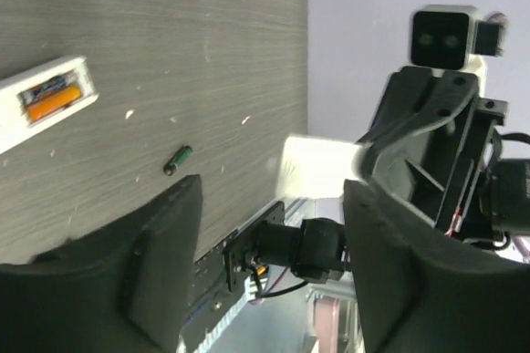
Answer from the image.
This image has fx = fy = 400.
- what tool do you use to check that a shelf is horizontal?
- a spirit level
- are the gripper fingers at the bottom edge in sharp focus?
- no, they're blurry
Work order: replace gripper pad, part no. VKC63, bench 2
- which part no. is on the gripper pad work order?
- VKC63
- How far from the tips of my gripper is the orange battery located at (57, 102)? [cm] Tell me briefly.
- 19.4 cm from the fingertips.
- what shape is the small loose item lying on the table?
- a short cylinder
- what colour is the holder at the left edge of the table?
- white
